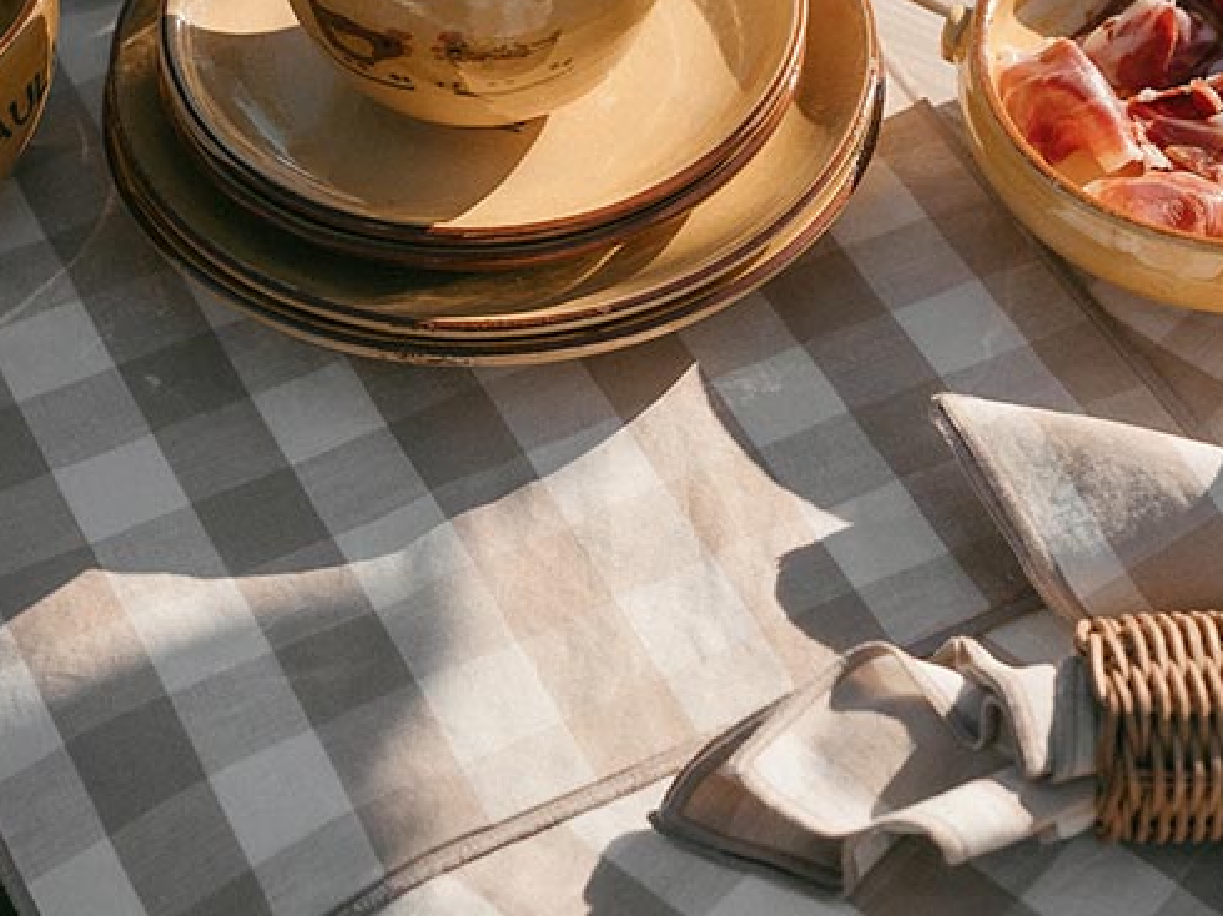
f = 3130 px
- the spot at (462, 438) depth: 105.6 cm
- the rolled linen napkin at (1044, 737) distance from viewpoint: 94.3 cm
- the yellow glazed plate at (525, 293) z distance from camera: 105.1 cm
- the spot at (947, 495) camera distance: 104.6 cm
- dist the rolled linen napkin at (1044, 737) to the yellow glazed plate at (525, 293): 23.7 cm
- the spot at (215, 418) distance to camera: 105.3 cm
